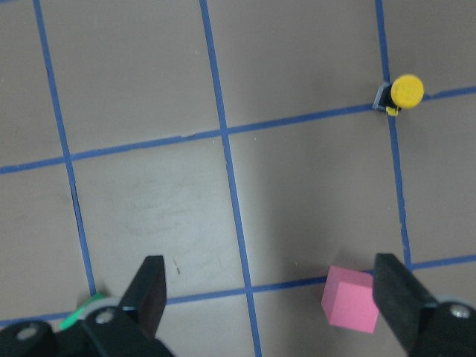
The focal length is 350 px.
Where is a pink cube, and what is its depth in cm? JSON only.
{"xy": [349, 306], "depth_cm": 45.7}
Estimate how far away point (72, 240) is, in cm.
52.8
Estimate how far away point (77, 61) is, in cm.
50.2
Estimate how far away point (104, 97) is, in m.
0.51
